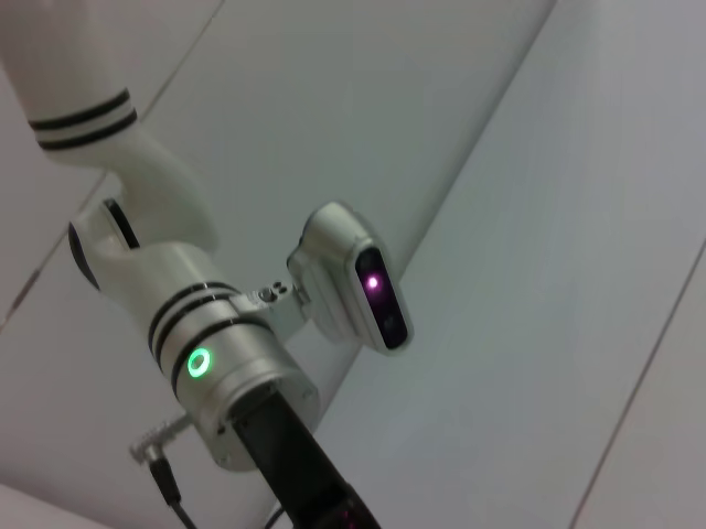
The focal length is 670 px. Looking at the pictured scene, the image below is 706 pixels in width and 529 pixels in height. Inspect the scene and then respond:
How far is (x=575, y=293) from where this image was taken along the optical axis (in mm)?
581

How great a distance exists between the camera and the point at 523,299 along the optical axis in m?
0.618

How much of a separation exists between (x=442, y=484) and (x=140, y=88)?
48.5cm

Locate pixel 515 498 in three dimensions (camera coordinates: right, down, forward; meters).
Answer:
(0.125, 0.187, 0.542)

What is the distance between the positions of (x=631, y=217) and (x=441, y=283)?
205 millimetres

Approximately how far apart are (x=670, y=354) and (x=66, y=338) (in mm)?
563

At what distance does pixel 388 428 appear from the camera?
26.61 inches

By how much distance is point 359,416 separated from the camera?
0.711 metres

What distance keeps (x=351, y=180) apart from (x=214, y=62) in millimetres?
188

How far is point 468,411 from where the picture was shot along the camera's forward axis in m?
0.611

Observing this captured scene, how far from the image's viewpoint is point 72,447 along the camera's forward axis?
2.306ft

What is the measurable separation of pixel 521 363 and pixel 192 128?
39.8 cm

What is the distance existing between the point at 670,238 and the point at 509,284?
14.9 centimetres

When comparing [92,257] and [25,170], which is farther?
[25,170]

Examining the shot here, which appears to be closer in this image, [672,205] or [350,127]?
[672,205]

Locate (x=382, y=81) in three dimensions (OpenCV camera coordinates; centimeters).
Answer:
(2.4, -20.3, 73.4)

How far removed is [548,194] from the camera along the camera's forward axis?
25.55 inches

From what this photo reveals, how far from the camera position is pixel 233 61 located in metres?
0.687

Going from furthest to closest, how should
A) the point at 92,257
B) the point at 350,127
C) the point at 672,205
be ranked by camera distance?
the point at 350,127 → the point at 672,205 → the point at 92,257

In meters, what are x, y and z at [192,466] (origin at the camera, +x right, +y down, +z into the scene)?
(-0.191, 0.228, 0.763)

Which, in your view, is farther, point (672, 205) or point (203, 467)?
point (203, 467)

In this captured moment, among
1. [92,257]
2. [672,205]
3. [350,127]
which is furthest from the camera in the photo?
[350,127]

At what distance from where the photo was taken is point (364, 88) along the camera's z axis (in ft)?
2.395
